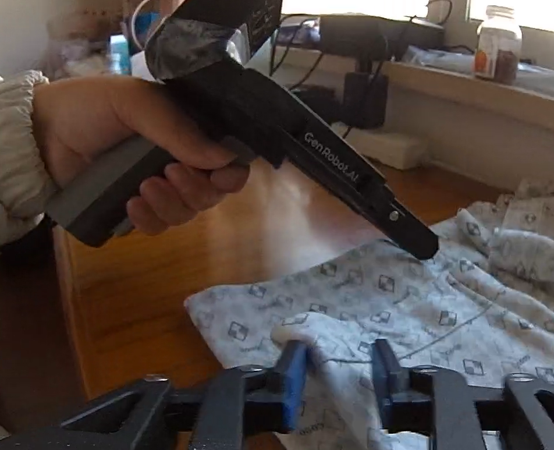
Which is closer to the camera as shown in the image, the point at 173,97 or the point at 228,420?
the point at 228,420

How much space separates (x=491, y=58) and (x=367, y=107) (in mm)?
189

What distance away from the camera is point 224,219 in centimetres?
37.1

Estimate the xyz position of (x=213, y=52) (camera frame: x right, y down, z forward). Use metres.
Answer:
(-0.030, -0.076, 0.181)

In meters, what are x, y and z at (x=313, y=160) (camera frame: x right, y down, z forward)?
(0.016, -0.029, 0.191)

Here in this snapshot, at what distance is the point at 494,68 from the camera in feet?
1.38

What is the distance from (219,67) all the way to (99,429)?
0.503 ft

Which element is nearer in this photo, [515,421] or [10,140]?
[515,421]

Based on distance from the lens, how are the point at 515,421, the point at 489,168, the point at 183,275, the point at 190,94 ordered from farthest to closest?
the point at 489,168
the point at 183,275
the point at 190,94
the point at 515,421

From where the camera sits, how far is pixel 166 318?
0.806ft

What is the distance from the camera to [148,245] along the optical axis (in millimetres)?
327

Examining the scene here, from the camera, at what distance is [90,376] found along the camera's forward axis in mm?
201

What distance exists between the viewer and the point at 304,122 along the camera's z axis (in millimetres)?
184

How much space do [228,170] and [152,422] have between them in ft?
0.52

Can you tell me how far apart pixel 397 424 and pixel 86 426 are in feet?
0.21

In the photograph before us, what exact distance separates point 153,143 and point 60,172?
65mm

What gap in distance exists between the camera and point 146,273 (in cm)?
29.1

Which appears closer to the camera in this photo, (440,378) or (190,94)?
(440,378)

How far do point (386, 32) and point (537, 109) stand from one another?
0.841 ft

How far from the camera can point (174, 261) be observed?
305 millimetres

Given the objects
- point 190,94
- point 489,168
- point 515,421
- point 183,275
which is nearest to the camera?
point 515,421

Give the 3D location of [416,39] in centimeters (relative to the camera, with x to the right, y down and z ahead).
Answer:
(19.2, -26.9, 55.7)

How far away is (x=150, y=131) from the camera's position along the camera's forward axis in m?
0.21
